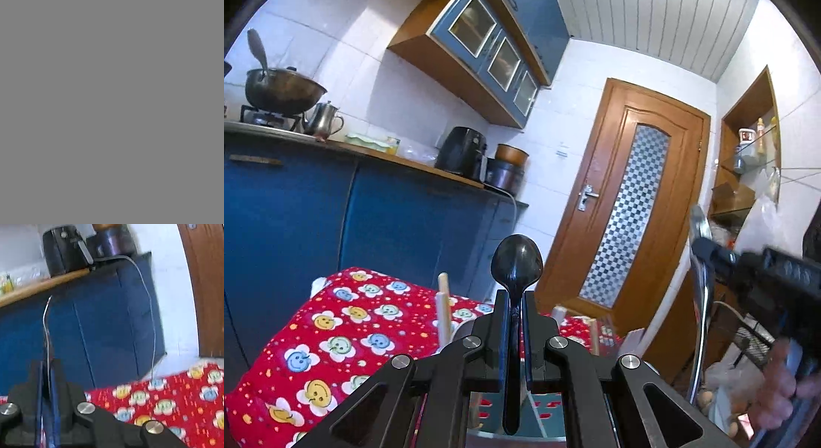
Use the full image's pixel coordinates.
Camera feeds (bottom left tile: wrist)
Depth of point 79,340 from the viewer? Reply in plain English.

From the viewpoint of this photo, point 79,340 is 102.2 centimeters away.

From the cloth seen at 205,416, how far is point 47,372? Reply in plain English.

The actual distance between the cloth seen at 205,416 and point 47,372 is close to 31.4 centimeters.

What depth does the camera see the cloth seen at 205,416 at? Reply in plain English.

The estimated depth of the cloth seen at 205,416 from the camera is 32.9 centimeters.

